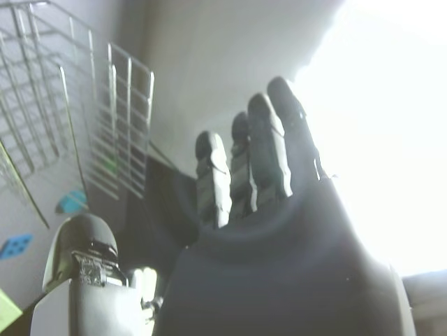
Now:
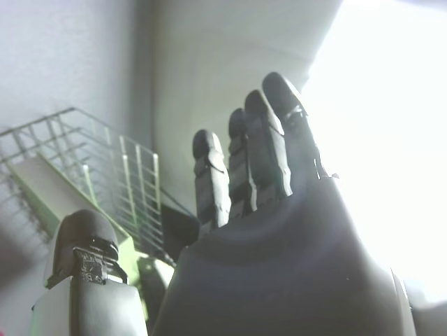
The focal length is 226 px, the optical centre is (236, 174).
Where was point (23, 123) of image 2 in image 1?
out of view
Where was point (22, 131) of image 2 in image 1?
out of view
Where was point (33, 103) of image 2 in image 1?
out of view
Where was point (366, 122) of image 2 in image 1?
[380, 89]
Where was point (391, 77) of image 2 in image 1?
[420, 41]
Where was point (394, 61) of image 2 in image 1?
[427, 23]
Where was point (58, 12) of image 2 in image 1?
out of view
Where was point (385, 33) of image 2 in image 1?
out of view
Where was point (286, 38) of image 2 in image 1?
out of view
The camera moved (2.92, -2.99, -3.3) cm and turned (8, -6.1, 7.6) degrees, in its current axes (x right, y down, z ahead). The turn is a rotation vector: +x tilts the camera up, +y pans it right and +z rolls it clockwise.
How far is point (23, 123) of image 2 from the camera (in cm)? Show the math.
Same point in image 1: out of view, so can't triangulate
Depth by eye ≈ 25.5 cm
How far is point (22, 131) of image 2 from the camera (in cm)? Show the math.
Same point in image 1: out of view, so can't triangulate
Depth by eye ≈ 25.8 cm
